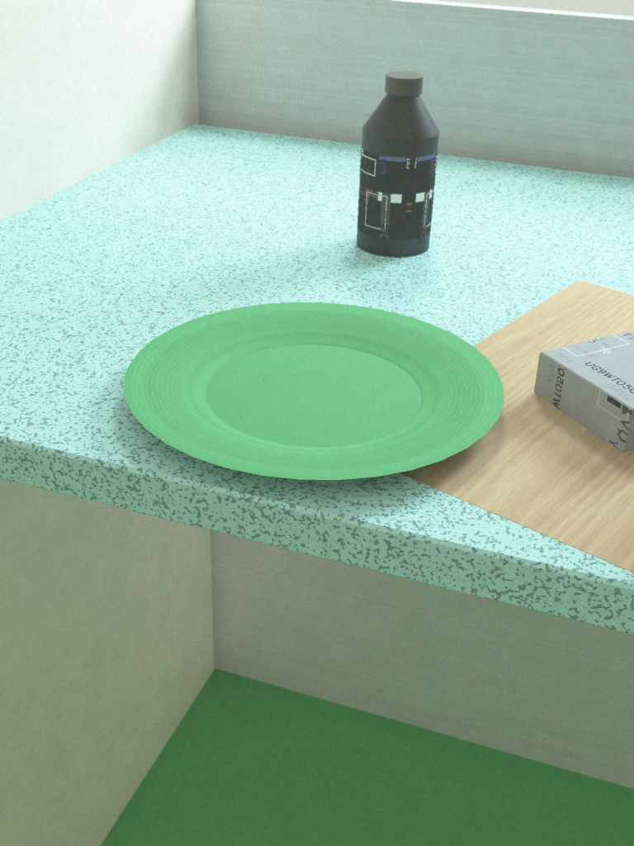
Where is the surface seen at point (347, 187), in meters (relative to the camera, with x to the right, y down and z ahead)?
(0.030, -0.235, 1.023)

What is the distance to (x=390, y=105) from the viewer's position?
81.2 centimetres

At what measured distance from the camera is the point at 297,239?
88.8cm

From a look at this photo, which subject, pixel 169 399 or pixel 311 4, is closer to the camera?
pixel 169 399

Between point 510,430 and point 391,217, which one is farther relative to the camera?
point 391,217

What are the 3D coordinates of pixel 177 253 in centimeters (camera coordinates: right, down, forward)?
(-11.6, -14.1, 85.0)

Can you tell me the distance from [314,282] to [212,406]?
22.0 centimetres

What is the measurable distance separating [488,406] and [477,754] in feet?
3.49

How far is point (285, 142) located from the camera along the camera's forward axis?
1163 millimetres

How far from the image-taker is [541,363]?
0.64 m

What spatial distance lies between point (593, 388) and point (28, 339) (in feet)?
1.23

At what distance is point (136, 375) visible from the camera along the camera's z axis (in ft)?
2.06

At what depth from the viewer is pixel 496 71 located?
109.2 centimetres

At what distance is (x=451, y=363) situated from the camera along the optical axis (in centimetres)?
66.1

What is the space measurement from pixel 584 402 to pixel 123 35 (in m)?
0.67

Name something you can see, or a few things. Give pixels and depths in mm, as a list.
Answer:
- bottle [398,171]: 820 mm
- box [593,385]: 602 mm

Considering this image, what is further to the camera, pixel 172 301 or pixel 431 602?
pixel 431 602

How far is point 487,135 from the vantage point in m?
1.13
